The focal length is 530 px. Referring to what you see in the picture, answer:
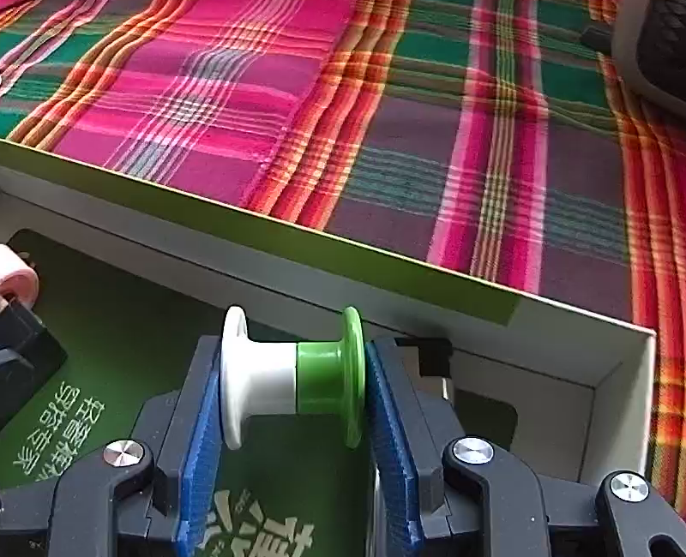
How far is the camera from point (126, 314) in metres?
0.159

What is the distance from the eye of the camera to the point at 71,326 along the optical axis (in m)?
0.155

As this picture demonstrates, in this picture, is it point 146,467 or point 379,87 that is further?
point 379,87

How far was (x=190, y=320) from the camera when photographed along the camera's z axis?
15.9 centimetres

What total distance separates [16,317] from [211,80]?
15.2 centimetres

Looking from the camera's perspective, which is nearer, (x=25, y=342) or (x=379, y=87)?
(x=25, y=342)

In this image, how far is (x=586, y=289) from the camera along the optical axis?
16.9 centimetres

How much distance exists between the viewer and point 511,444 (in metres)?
0.137

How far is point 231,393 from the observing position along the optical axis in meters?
0.107

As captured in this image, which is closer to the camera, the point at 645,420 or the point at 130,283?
the point at 645,420

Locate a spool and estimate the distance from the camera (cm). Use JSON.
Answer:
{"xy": [294, 374], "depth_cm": 11.3}

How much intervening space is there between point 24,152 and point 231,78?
10.7 cm

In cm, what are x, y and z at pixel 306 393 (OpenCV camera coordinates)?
(-0.8, 2.5, 11.3)

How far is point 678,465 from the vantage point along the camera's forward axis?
0.435 ft

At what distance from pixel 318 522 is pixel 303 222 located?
101mm

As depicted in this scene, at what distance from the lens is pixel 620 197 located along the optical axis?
193mm

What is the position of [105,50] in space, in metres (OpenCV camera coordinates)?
(-0.128, -0.123, 0.246)

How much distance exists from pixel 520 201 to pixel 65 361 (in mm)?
169
